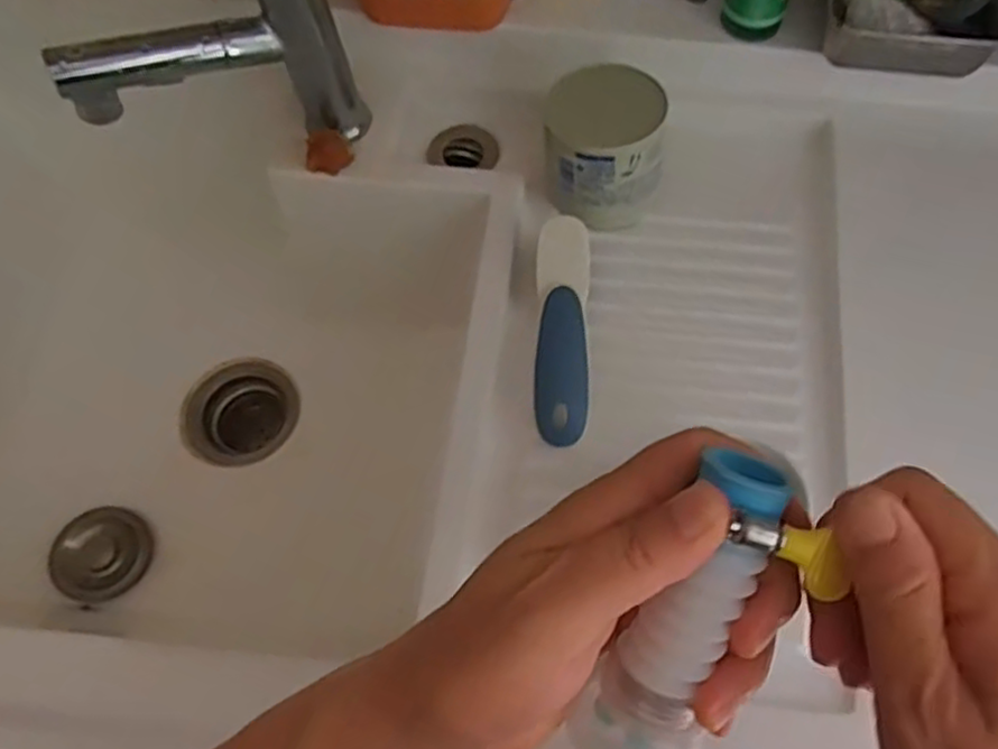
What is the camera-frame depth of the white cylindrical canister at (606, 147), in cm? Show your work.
Opposite edges: (606, 63), (606, 231)
Real span across the view ≈ 12.6 cm
Apparent span = 231 - 63 = 168 px
Focal length ≈ 760 px
Distance from the camera = focal length * real span / apparent span = 760 * 12.6 / 168 = 57.0 cm
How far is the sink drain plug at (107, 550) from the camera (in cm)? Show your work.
Opposite edges: (47, 556), (153, 556)
Real span across the view ≈ 9.5 cm
Apparent span = 153 - 47 = 106 px
Distance from the camera = focal length * real span / apparent span = 760 * 9.5 / 106 = 68.1 cm
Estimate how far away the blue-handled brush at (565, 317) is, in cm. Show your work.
Opposite edges: (563, 215), (560, 447)
Real span across the view ≈ 16.6 cm
Apparent span = sqrt((563 - 560)^2 + (447 - 215)^2) = 232 px
Distance from the camera = focal length * real span / apparent span = 760 * 16.6 / 232 = 54.4 cm
